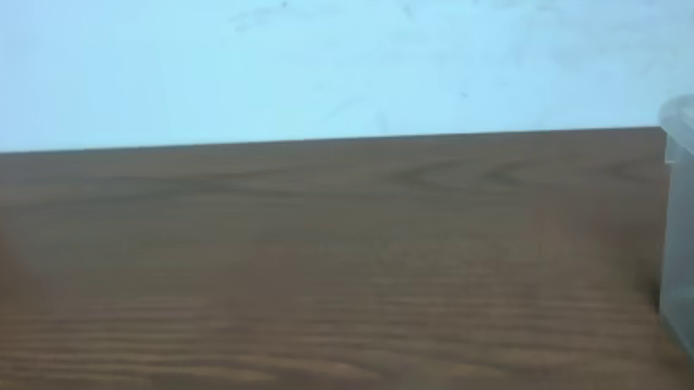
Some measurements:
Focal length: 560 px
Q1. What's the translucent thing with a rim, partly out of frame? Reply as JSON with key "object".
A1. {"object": "plastic container"}

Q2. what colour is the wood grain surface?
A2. dark brown

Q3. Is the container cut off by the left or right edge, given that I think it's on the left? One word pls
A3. Right

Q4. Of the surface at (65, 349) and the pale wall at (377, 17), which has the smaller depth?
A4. surface at (65, 349)

